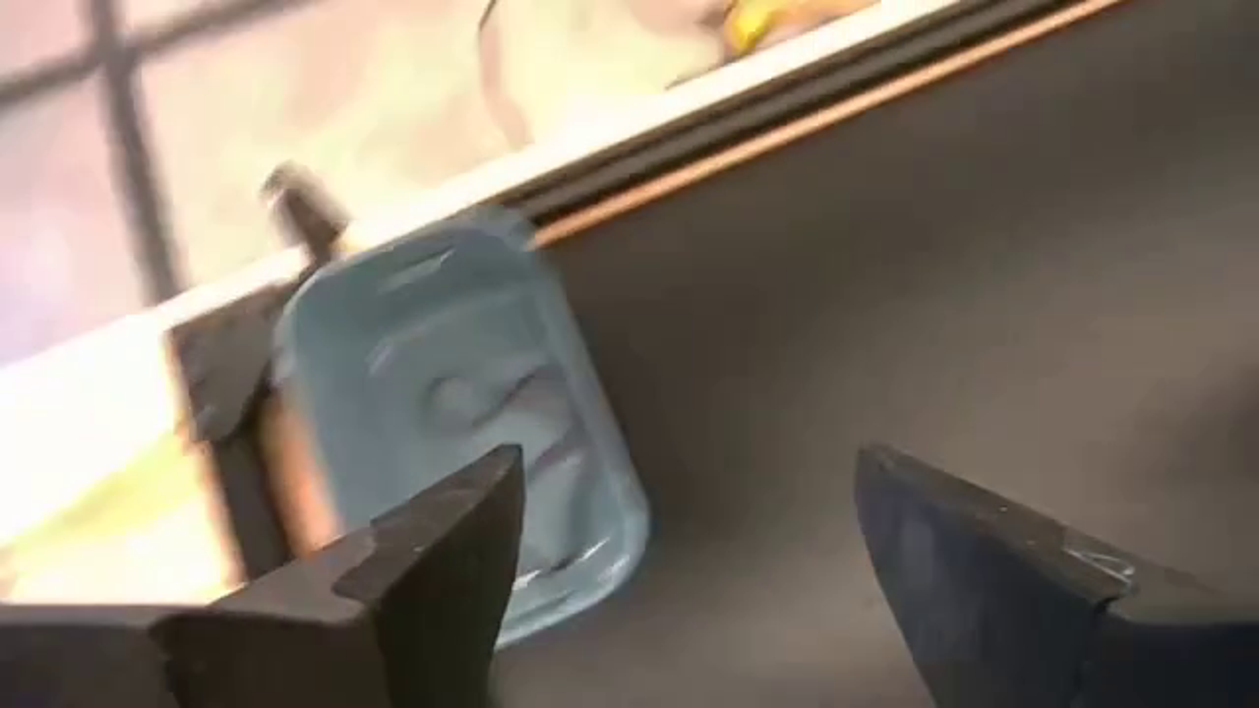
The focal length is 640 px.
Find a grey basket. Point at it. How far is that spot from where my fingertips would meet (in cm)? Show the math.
Where the fingertips would meet: at (693, 472), depth ≈ 11.0 cm
Grey basket: at (463, 417), depth ≈ 28.2 cm
Ahead = object depth - fingertip depth = 28.2 - 11.0 = 17.2 cm
Right of the fingertips ≈ -8.6 cm
Down from the fingertips ≈ 0.6 cm
Total distance = √(ahead² + right² + down²) = √(17.2² + (-8.6)² + 0.6²) = 19.2 cm
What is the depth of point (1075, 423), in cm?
27.5
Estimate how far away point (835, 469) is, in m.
0.279
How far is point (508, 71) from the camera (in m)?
1.276
